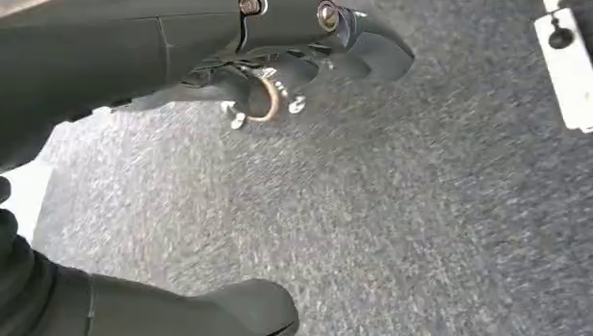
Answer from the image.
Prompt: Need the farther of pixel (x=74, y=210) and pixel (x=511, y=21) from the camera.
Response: Pixel (x=74, y=210).

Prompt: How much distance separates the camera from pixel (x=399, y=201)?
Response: 73.6 cm.

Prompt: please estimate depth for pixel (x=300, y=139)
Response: 95.2 cm.

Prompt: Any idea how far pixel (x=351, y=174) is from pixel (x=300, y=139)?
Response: 18.2 cm.

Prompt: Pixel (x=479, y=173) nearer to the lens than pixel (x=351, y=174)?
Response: Yes.

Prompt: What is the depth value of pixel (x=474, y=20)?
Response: 81.9 cm.

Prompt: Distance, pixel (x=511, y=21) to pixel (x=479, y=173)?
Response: 31.3 cm.

